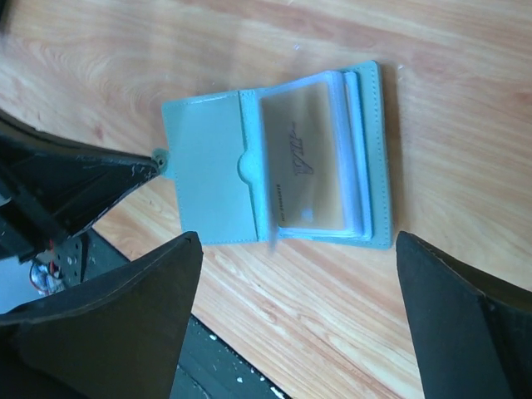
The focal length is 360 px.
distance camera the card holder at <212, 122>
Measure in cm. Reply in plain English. 24.5 centimeters.
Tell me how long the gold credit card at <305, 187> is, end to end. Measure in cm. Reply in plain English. It's 8.7 centimeters long.
